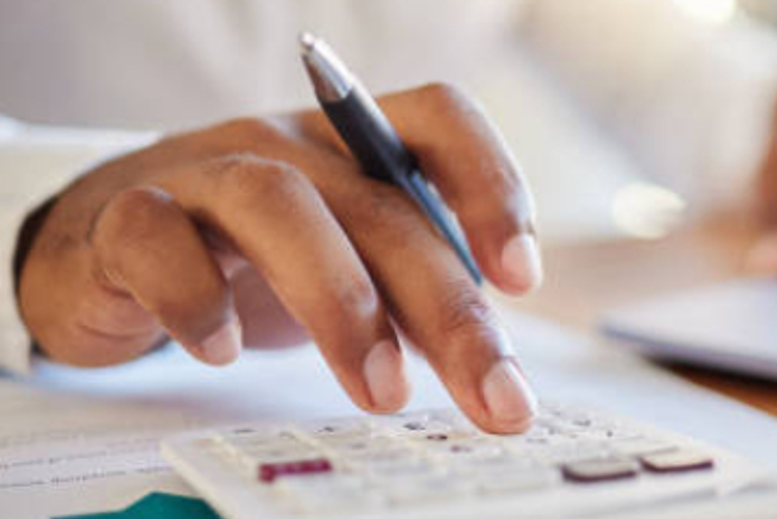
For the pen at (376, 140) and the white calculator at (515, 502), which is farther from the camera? The more distant is the pen.
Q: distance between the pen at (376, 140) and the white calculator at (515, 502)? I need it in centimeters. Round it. I get 16 cm.
